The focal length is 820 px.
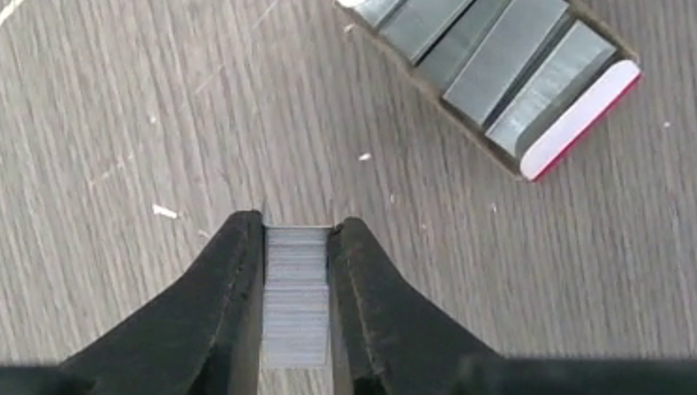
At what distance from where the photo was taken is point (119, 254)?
8.99 inches

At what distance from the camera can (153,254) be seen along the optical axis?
0.228 m

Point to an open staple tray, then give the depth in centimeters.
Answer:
(485, 27), 20.5 centimeters

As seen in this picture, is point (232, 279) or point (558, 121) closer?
point (232, 279)

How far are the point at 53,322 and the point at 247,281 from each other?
0.478 feet

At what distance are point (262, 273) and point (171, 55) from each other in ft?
0.340

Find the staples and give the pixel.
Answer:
[294,303]

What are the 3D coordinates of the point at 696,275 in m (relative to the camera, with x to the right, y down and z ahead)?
(0.092, 0.020, 0.222)

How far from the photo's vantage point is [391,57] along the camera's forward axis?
208 millimetres

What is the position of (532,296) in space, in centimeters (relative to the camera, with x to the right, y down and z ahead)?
(5.0, 2.6, 22.6)

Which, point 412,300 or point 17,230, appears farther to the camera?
point 17,230

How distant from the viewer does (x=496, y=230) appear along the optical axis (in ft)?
0.728

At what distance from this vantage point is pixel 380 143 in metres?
0.217

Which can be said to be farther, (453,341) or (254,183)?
(254,183)

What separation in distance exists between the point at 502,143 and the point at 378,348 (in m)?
0.129

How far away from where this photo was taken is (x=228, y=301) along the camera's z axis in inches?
3.97

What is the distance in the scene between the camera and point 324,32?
0.210m

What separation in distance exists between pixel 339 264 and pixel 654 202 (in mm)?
129

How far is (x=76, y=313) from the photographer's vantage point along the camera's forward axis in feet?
0.766
